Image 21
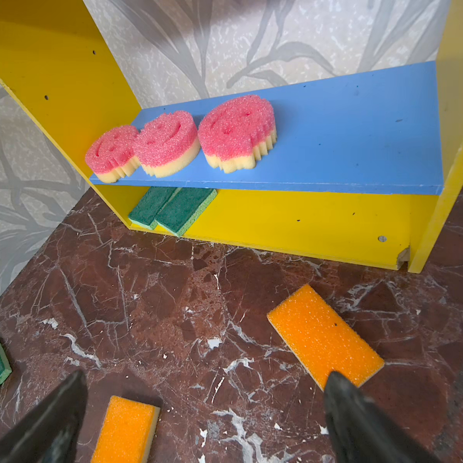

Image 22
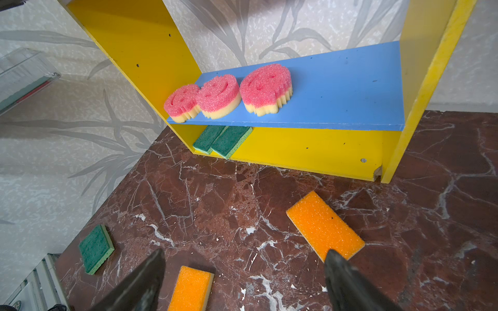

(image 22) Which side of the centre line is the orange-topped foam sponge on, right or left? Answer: Right.
